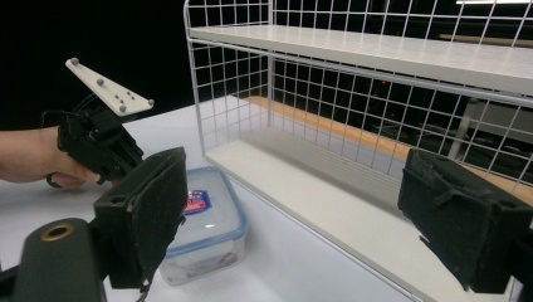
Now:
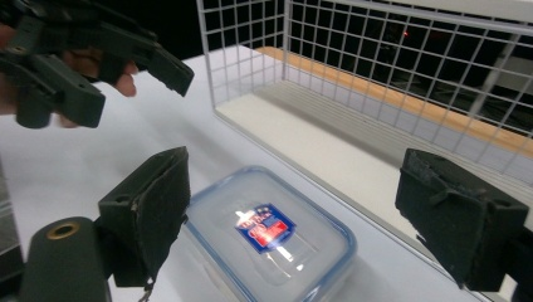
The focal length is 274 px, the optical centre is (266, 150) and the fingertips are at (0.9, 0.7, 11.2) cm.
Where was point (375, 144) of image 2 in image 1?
[353, 183]
